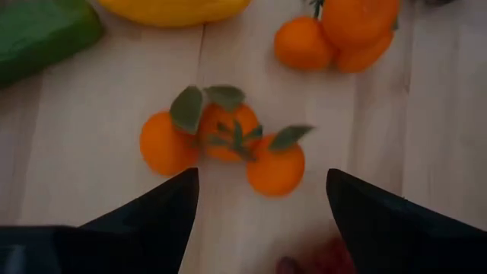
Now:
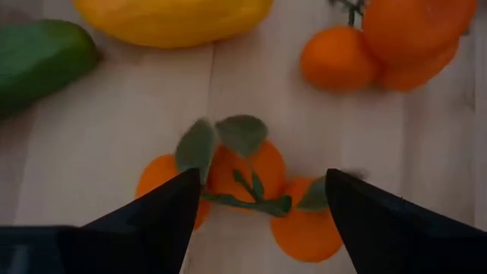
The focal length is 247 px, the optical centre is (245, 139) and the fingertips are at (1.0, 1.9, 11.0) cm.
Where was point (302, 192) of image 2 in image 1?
[272, 138]
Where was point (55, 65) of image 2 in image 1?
[66, 36]
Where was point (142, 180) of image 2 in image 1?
[145, 131]
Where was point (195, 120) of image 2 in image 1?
[187, 86]
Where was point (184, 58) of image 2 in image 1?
[178, 36]
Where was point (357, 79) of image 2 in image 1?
[318, 61]
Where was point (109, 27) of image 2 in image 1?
[114, 5]
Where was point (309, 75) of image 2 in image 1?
[281, 56]
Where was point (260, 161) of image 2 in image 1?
[239, 115]
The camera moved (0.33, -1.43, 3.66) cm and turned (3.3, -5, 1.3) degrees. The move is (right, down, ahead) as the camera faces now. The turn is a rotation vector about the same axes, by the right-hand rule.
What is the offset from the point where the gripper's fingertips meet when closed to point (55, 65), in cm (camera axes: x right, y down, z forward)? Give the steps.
Same point in image 1: (66, 36)
Lens distortion: small
Corrected for the turn = (66, 36) rotated by (-3.3, 5, -1.3) degrees = (98, 61)
Parallax in x = 98 - 55 = 43 px
Pixels from centre = 98 - 245 = -147 px
Depth = (focal length * move right - pixels from centre * move ahead) / parallax = (247 * 0.33 - (-147) * 3.66) / 43 = (81.51 - (-538.02)) / 43 = 619.53 / 43 = 14.4 cm
Right of the camera = (x - centre x) * depth / focal length = (55 - 245) * 14.4 / 247 = -11.1 cm
Down from the camera = (y - centre y) * depth / focal length = (65 - 139) * 14.4 / 247 = -4.3 cm
From the fingertips = (right, down, depth) - fingertips = (-11.1, -4.3, 14.4) - (1.0, 1.9, 11.0) = (-12.1, -6.2, 3.4) cm
Is that point where the fingertips would close? no
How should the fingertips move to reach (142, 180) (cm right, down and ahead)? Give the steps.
Same point in image 1: (145, 131)
Lens distortion: small
Corrected for the turn = (145, 131) rotated by (-3.3, 5, -1.3) degrees = (169, 147)
Parallax in y = 147 - 180 = -33 px
Pixels from centre = 147 - 139 = 8 px
Depth = (focal length * move down - pixels from centre * move ahead) / parallax = (247 * (-1.43) - 8 * 3.66) / (-33) = (-353.21 - 29.28) / (-33) = -382.49 / (-33) = 11.6 cm
Right of the camera = (x - centre x) * depth / focal length = (142 - 245) * 11.6 / 247 = -4.8 cm
Down from the camera = (y - centre y) * depth / focal length = (180 - 139) * 11.6 / 247 = 1.9 cm
From the fingertips = (right, down, depth) - fingertips = (-4.8, 1.9, 11.6) - (1.0, 1.9, 11.0) = (-5.8, 0.0, 0.6) cm
Is that point where the fingertips would close? no
